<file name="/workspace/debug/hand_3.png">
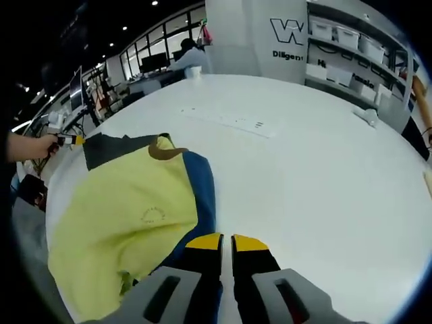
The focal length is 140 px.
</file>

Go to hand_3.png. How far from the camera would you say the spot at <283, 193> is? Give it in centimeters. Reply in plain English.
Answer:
The spot at <283, 193> sits 17.4cm from the camera.
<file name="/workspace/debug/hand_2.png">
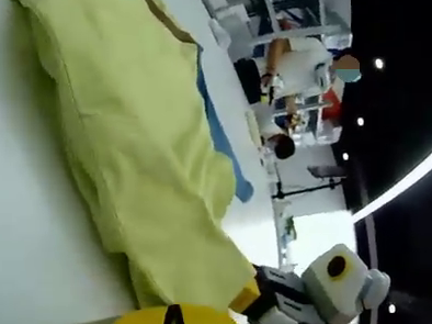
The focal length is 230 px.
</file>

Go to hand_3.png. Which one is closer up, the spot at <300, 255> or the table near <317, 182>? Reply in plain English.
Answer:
Comparing the spot at <300, 255> and the table near <317, 182>, the smaller distance from the camera belongs to the spot at <300, 255>.
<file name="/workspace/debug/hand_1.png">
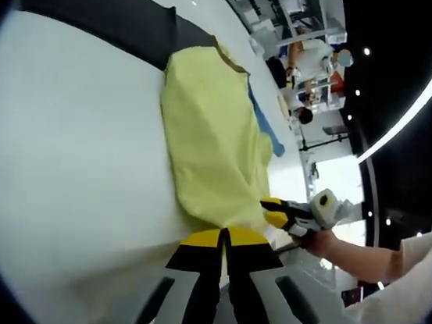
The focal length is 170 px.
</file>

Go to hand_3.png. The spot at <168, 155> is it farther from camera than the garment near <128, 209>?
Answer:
yes
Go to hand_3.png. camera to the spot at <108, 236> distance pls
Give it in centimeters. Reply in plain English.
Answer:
The distance from the camera to the spot at <108, 236> comes out to 13.4cm.
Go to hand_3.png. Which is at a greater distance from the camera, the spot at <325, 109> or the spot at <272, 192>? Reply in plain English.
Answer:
Depth comparison of the spot at <325, 109> and the spot at <272, 192>: the farther is the spot at <325, 109>.
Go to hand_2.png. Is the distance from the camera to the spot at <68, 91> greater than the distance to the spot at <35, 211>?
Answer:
yes
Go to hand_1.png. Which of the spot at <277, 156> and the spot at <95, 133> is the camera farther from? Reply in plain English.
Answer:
Of the spot at <277, 156> and the spot at <95, 133>, the one sitting further away is the spot at <277, 156>.
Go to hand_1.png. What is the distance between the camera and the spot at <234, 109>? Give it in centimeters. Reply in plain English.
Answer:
The camera depth at the spot at <234, 109> is 30.6cm.
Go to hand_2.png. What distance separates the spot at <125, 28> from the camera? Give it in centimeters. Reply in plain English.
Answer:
The range from the camera to the spot at <125, 28> is 17.0cm.
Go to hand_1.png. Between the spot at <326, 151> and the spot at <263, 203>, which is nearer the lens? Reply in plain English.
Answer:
Out of the spot at <263, 203> and the spot at <326, 151>, closest to the camera is the spot at <263, 203>.
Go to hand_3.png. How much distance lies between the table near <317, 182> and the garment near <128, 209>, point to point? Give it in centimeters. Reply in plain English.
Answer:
Measured point to point, the table near <317, 182> and the garment near <128, 209> are 27.7cm apart.
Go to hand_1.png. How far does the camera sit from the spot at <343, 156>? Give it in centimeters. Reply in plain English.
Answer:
Looking through the camera, the spot at <343, 156> is about 451.4cm away.
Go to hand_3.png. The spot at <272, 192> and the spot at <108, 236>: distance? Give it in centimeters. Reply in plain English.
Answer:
The Euclidean distance from the spot at <272, 192> to the spot at <108, 236> measures 23.6cm.
